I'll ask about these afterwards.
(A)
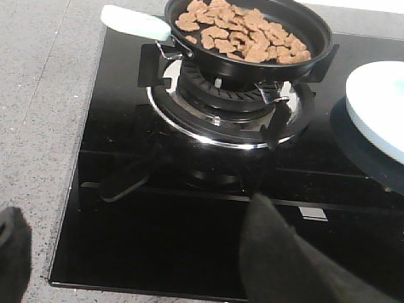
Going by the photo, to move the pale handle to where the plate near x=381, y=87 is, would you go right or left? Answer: right
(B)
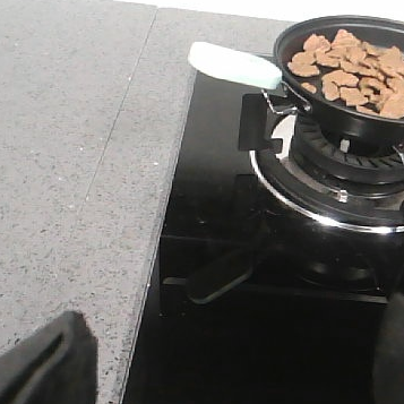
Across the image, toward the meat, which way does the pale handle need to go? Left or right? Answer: right
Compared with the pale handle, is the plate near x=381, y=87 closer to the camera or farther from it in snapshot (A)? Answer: farther
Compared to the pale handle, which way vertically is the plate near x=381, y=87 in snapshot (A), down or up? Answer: down
